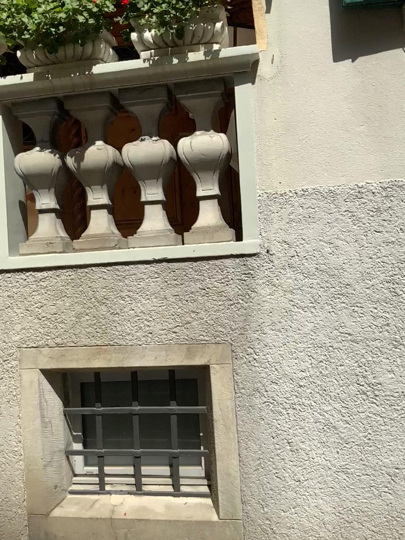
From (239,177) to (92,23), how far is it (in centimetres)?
97

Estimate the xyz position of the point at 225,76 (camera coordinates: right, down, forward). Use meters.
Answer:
(0.10, -0.89, 2.31)

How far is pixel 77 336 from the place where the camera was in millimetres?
2447

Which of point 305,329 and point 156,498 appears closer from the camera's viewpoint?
point 305,329

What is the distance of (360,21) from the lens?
7.28 ft

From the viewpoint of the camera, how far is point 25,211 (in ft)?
8.44

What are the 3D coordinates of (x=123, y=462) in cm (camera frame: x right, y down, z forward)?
(-40, 98, 260)

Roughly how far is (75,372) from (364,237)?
5.12ft

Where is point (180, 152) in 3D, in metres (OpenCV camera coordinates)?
(-0.11, -0.56, 2.39)

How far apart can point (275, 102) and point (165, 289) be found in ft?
3.26

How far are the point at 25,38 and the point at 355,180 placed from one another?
167 cm

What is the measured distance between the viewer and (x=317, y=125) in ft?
7.40

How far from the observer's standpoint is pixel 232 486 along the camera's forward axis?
7.59ft

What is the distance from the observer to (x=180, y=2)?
2260 millimetres

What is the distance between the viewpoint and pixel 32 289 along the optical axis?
2.49 metres

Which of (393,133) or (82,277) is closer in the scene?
(393,133)

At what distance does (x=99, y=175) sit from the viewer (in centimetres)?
243

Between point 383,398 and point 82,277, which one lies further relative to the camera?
point 82,277

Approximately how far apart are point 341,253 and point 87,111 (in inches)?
54.8

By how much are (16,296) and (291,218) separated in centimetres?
138

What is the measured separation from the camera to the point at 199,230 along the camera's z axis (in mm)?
2462
